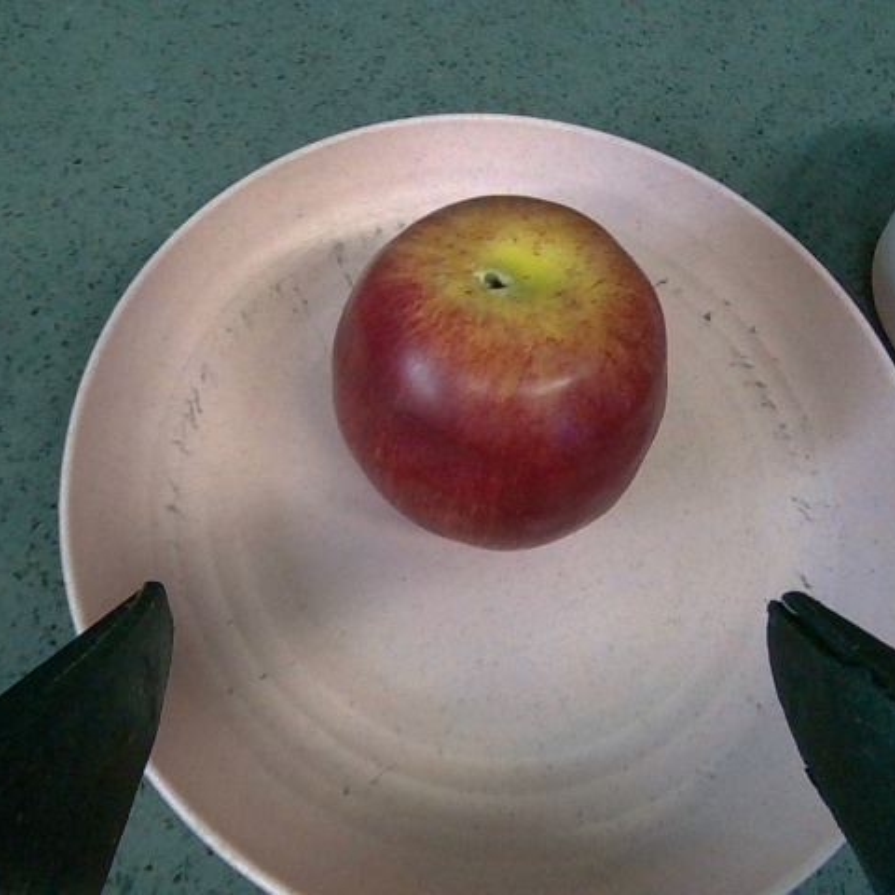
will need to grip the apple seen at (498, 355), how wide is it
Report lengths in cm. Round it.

7 cm

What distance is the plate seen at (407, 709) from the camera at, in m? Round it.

0.18 m

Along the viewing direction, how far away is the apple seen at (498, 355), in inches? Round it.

6 in

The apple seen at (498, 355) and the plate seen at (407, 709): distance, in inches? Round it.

4 in

